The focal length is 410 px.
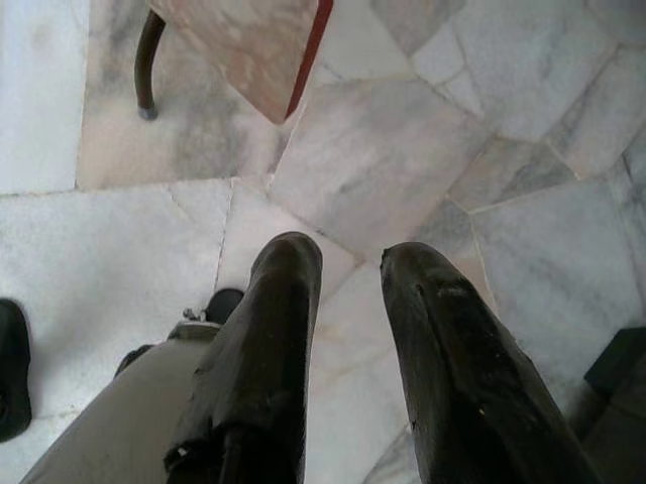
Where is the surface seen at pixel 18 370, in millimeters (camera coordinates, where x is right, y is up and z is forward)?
(-416, -187, 560)

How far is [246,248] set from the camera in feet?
2.047

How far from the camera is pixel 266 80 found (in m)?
0.299

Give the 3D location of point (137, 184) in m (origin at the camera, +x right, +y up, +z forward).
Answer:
(-0.270, 0.077, 0.601)

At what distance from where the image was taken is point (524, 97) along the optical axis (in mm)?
707

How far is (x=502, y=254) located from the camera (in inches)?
27.05

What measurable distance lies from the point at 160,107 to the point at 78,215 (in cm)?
20.0

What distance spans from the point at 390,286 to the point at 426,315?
0.026 m

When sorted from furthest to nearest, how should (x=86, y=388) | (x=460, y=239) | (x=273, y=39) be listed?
(x=460, y=239) → (x=86, y=388) → (x=273, y=39)

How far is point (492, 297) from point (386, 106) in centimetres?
36.7

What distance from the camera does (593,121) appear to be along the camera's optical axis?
0.728 meters

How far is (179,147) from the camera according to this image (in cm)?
61.1

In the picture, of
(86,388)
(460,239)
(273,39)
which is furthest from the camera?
(460,239)

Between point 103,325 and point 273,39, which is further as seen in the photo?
point 103,325

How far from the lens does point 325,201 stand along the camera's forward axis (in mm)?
643

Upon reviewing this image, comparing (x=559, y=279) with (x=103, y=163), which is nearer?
(x=103, y=163)

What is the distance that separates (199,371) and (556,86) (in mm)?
842

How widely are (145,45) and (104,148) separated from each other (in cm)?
19.0

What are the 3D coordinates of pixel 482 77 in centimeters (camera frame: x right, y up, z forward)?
(28.3, 27.4, 69.5)

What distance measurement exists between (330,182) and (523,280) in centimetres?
37.4

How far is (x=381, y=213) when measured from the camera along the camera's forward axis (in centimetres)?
65.7

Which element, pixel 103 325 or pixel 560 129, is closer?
pixel 103 325

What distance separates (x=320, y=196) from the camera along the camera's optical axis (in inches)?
25.28
